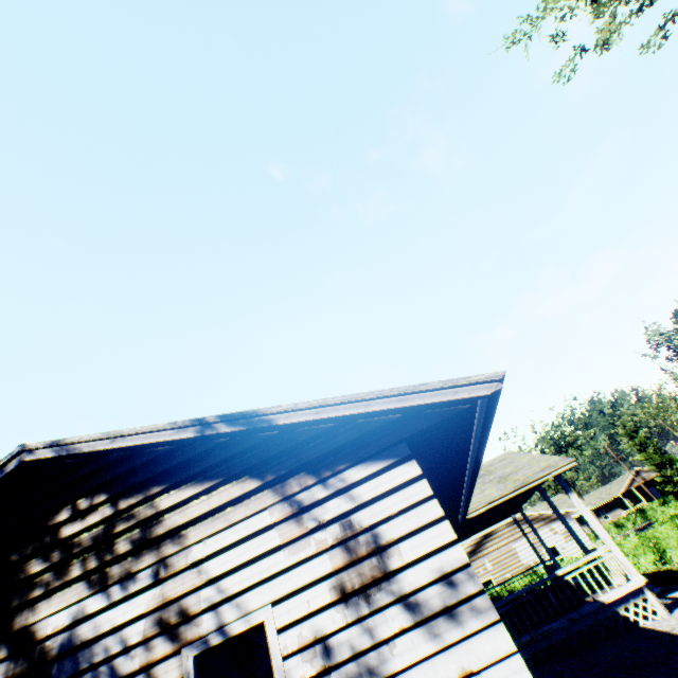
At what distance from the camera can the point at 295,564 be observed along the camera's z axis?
3783 millimetres

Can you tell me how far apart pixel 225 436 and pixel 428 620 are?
3244mm

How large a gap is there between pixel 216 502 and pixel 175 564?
776mm

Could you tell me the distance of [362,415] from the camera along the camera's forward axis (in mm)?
4457

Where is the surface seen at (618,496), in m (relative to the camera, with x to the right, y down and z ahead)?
(51.36, 28.95, 62.38)

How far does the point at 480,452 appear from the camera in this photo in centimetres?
564

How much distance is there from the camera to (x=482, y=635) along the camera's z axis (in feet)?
10.1

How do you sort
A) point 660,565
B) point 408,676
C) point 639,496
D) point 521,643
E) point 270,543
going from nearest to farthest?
1. point 408,676
2. point 270,543
3. point 521,643
4. point 660,565
5. point 639,496

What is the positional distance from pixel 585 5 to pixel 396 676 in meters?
19.1

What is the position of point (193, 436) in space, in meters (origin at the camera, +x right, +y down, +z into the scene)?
(-1.93, 1.30, 4.50)

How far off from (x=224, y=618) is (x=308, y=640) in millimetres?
985

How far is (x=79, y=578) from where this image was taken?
430 cm

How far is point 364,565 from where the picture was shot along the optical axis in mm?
3611

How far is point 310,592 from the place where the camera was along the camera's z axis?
11.8 ft

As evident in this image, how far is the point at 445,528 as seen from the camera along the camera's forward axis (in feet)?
11.9

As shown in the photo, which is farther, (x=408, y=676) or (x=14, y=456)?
(x=14, y=456)

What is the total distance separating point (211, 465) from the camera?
15.5 feet

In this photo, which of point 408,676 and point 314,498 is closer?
point 408,676

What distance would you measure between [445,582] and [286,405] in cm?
250

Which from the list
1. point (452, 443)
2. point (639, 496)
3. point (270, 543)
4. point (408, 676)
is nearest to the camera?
point (408, 676)

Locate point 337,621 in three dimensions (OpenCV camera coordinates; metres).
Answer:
(-0.02, 2.83, 3.40)

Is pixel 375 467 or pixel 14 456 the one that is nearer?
pixel 375 467

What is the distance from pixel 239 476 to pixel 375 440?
74.1 inches
